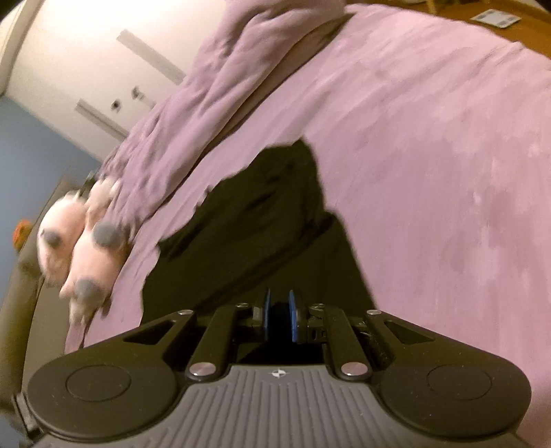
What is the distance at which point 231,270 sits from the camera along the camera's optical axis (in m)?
0.306

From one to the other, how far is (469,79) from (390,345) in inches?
11.60

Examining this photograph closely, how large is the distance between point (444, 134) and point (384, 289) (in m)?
0.153

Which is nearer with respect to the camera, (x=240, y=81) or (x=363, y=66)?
(x=363, y=66)

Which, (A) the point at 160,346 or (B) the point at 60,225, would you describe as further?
(B) the point at 60,225

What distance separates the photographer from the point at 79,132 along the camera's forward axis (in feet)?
6.056

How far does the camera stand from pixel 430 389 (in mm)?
43

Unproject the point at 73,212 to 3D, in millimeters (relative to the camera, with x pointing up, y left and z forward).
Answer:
(74, 757, 728)

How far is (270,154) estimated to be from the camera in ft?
1.146

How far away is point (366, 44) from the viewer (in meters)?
0.349

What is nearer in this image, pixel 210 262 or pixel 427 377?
pixel 427 377

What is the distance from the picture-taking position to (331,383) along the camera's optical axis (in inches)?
2.02

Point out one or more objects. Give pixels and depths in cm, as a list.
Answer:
- rumpled purple blanket [214, 90]: 56.0 cm
- pink plush toy [83, 248]: 71.1 cm
- garment [262, 214]: 32.4 cm

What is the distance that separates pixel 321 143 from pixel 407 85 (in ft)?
0.449

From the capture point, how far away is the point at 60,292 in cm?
66.5

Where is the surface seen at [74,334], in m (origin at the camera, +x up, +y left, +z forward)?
(-0.478, 0.958, 0.855)

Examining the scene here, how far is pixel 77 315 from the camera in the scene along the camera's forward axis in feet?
2.607

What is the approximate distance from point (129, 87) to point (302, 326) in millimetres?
2427
